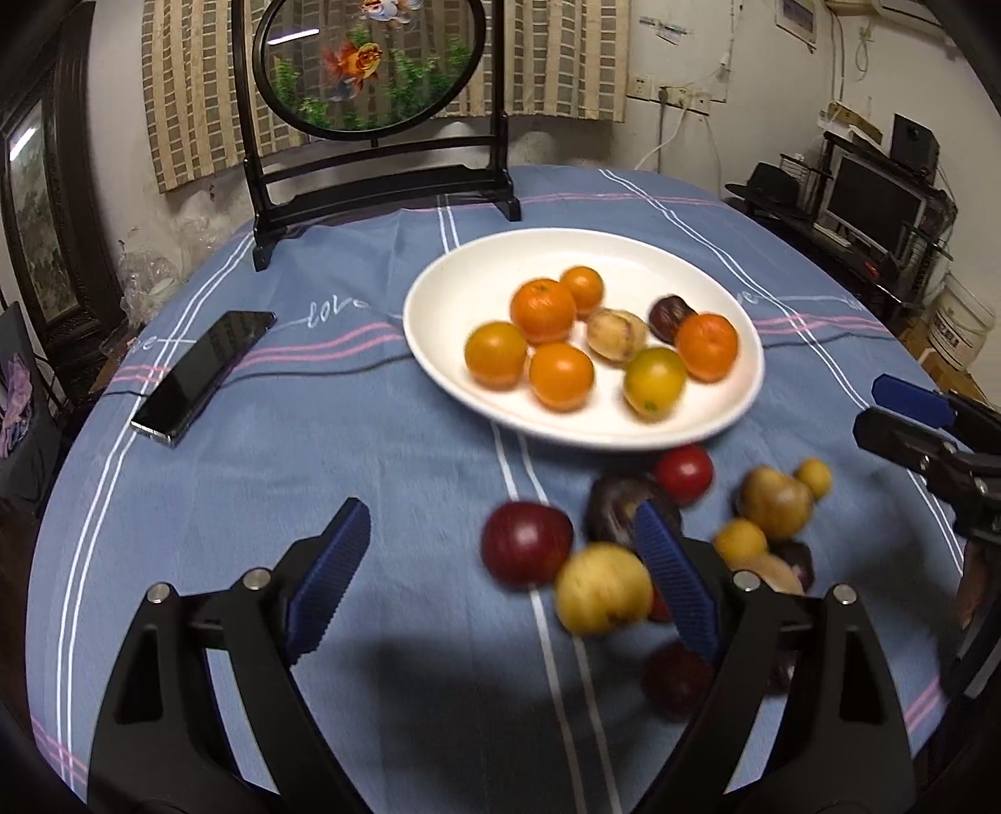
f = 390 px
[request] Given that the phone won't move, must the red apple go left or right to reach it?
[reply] Left.
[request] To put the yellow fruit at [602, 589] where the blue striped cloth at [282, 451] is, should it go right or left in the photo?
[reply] Left.
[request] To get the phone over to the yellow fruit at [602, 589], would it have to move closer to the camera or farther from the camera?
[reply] Closer.
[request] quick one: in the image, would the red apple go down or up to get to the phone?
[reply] Up.
